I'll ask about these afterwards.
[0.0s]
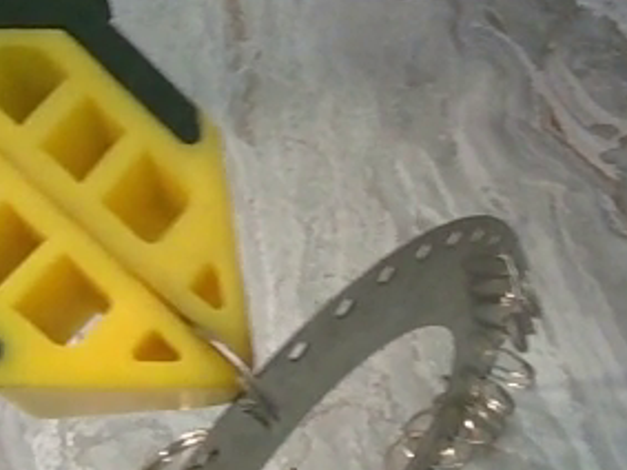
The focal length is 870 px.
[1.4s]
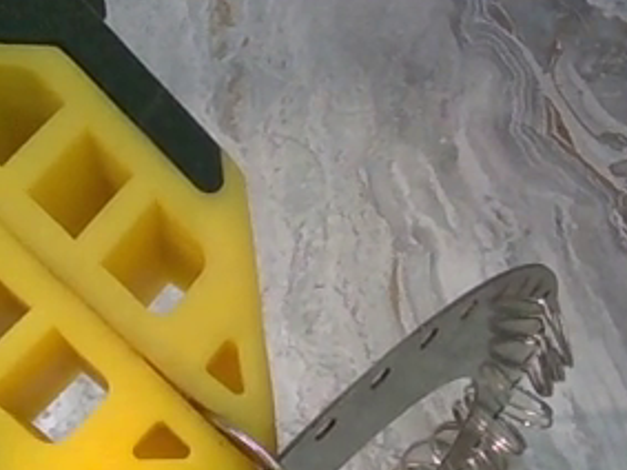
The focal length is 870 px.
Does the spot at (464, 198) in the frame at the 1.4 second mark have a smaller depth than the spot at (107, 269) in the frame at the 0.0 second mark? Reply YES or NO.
NO
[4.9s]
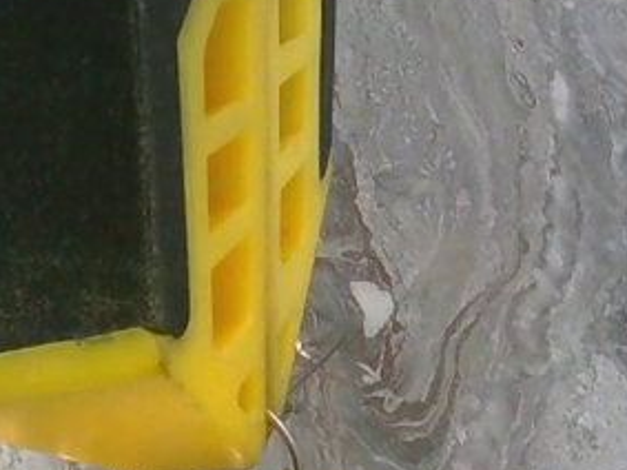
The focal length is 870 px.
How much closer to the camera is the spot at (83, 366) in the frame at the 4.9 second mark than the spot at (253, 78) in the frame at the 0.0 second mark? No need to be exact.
0.28 m
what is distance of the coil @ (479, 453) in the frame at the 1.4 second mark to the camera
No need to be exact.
around 0.25 m
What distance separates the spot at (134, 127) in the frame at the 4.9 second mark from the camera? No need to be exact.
around 0.06 m
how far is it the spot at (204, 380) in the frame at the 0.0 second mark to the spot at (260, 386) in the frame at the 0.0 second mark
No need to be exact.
around 0.01 m
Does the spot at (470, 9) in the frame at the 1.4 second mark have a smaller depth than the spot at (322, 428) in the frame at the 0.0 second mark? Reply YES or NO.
NO
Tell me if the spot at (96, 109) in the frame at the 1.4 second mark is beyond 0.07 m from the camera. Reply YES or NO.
YES
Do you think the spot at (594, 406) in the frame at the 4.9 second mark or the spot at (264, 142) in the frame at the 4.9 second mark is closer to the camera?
the spot at (264, 142) in the frame at the 4.9 second mark
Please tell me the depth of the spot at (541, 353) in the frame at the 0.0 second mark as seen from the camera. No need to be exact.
around 0.28 m
